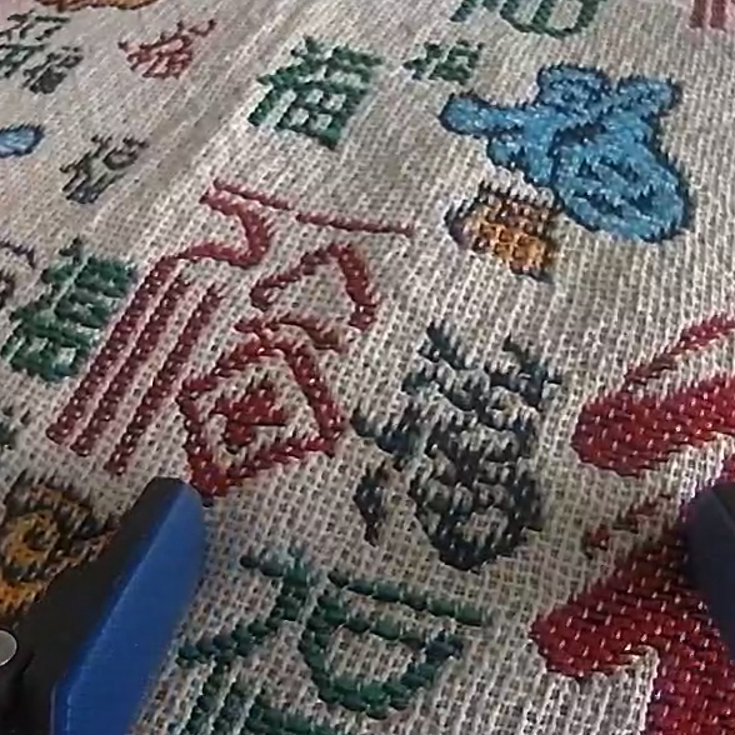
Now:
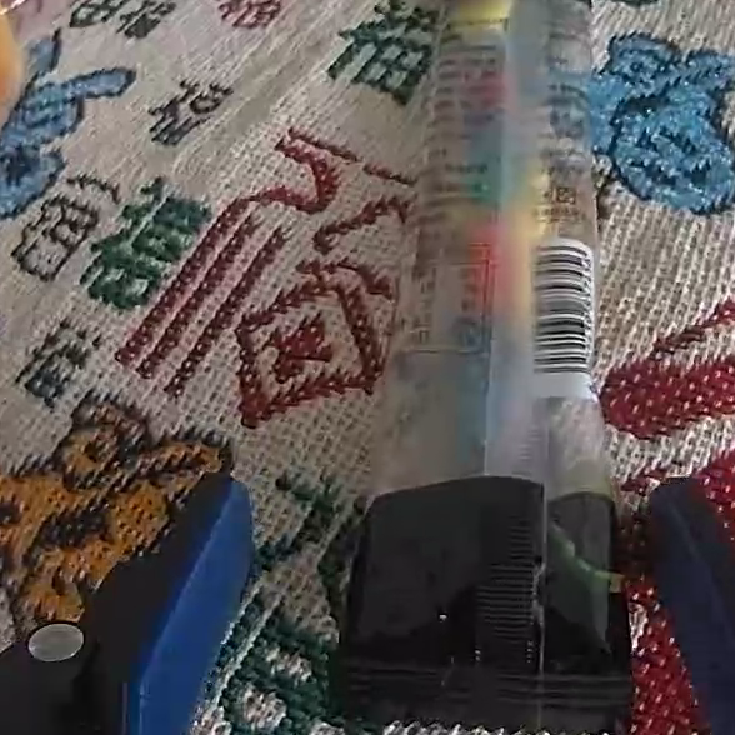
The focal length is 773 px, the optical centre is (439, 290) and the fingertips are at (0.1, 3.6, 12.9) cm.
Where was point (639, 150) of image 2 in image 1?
[581, 180]
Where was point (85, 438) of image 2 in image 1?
[23, 525]
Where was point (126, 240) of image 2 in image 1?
[48, 307]
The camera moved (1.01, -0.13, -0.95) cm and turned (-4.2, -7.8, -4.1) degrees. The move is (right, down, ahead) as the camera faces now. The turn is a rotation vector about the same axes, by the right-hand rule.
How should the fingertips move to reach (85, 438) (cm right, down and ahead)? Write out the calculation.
Same point in image 1: (23, 525)
Lens distortion: too large to triangulate
Estimated depth: about 13.5 cm
Right of the camera: about -6.8 cm
Down from the camera: about 2.8 cm
From the fingertips = (right, down, depth) - fingertips = (-6.8, 2.8, 13.5) - (0.1, 3.6, 12.9) = (-6.9, -0.8, 0.6) cm
Would closing now pinch that exact spot? no
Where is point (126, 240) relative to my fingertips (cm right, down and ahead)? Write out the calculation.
Same point in image 1: (48, 307)
Lens distortion: too large to triangulate
Estimated depth: about 16.2 cm
Right of the camera: about -7.0 cm
Down from the camera: about -1.1 cm
From the fingertips = (right, down, depth) - fingertips = (-7.0, -1.1, 16.2) - (0.1, 3.6, 12.9) = (-7.1, -4.7, 3.3) cm
Would closing now pinch that exact spot? no
